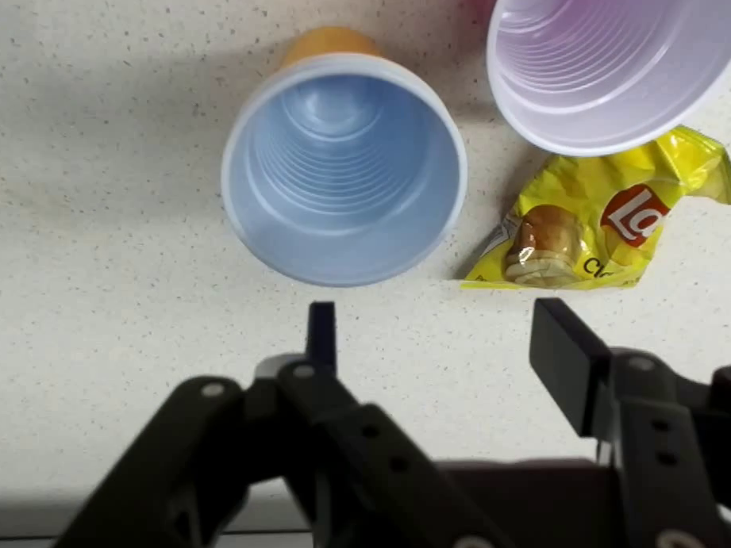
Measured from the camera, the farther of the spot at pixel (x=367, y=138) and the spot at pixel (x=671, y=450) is the spot at pixel (x=367, y=138).
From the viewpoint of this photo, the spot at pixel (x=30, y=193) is 35.0 cm away.
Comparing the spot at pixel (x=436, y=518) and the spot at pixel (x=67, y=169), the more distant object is the spot at pixel (x=67, y=169).
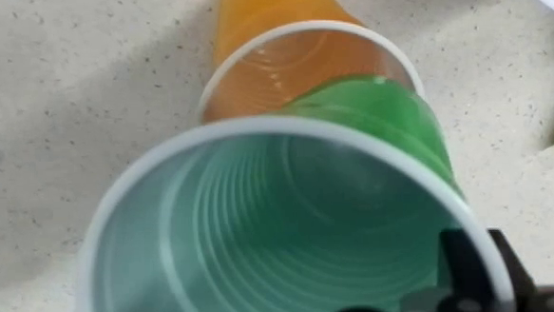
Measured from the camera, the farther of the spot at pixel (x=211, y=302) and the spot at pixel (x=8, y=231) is the spot at pixel (x=8, y=231).
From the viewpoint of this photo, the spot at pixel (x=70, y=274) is 44.4 cm away.
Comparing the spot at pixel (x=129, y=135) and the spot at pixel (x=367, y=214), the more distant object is the spot at pixel (x=129, y=135).
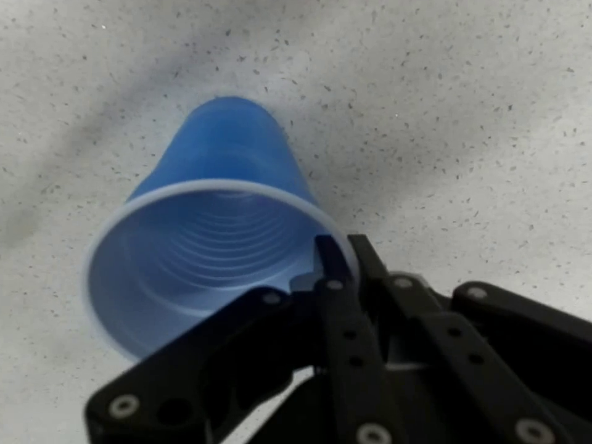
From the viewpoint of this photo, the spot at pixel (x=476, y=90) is 22.7 cm away.
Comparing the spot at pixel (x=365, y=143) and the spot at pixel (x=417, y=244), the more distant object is the spot at pixel (x=417, y=244).
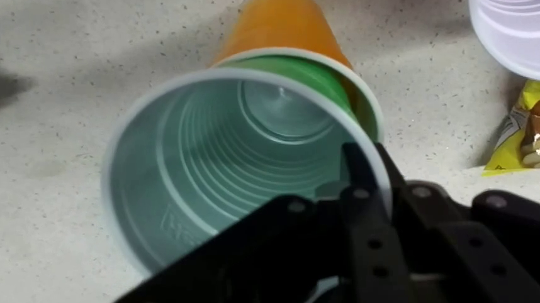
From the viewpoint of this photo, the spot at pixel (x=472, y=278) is 8.7 cm away.
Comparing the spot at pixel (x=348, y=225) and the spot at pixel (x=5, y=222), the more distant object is the spot at pixel (x=5, y=222).
